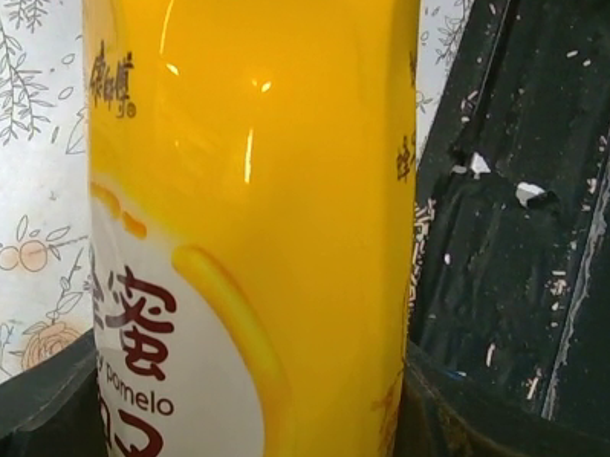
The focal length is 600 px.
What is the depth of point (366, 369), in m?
0.083
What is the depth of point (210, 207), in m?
0.071
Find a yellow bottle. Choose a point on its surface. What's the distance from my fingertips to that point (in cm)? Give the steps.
Where the fingertips would meet: at (251, 324), depth ≈ 14.9 cm
Yellow bottle: at (249, 5), depth ≈ 6.5 cm
Ahead = object depth - fingertip depth = 6.5 - 14.9 = -8.4 cm
Right of the fingertips ≈ 0.1 cm
Down from the fingertips ≈ -4.5 cm
Straight-line distance = √(ahead² + right² + down²) = √((-8.4)² + 0.1² + (-4.5)²) = 9.5 cm
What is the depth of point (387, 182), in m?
0.077
